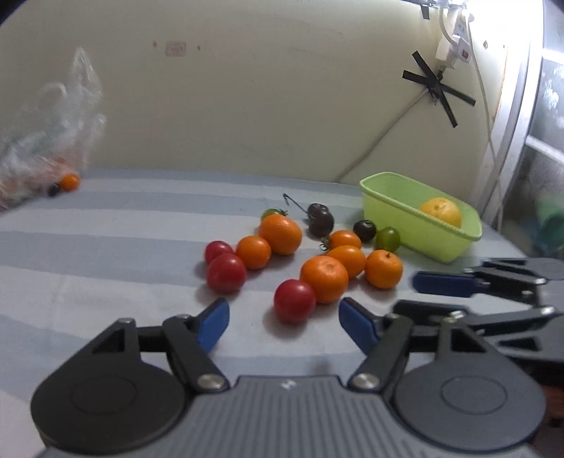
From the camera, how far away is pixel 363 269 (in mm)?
227

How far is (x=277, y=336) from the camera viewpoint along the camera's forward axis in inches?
6.61

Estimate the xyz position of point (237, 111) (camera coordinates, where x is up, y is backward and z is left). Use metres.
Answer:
(0.219, -0.398, 0.085)

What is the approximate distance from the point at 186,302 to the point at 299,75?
39.6 cm

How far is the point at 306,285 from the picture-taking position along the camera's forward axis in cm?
17.9

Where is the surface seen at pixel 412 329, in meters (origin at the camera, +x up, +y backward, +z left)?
(-0.035, -0.091, -0.049)

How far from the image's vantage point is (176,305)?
172 mm

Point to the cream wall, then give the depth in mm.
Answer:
[264,106], 402 mm

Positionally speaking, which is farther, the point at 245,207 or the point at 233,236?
the point at 245,207

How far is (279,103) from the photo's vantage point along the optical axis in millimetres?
404

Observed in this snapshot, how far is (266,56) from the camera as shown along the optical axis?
35.3cm

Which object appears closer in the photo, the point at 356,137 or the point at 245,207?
the point at 245,207

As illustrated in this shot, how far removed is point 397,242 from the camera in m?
0.278

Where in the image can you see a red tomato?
(294, 301)

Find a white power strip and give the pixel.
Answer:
[454,39]

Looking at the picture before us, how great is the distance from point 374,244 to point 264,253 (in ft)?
0.470

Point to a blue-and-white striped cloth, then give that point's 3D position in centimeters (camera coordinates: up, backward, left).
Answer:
(105,247), at (-0.6, -20.6, 17.4)

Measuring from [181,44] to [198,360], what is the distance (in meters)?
0.452

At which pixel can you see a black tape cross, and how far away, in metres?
[439, 86], 0.416 metres

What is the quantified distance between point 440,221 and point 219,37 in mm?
419

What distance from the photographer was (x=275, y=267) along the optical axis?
0.755 feet

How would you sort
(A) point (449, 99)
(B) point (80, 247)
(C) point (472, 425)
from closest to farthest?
(C) point (472, 425), (B) point (80, 247), (A) point (449, 99)
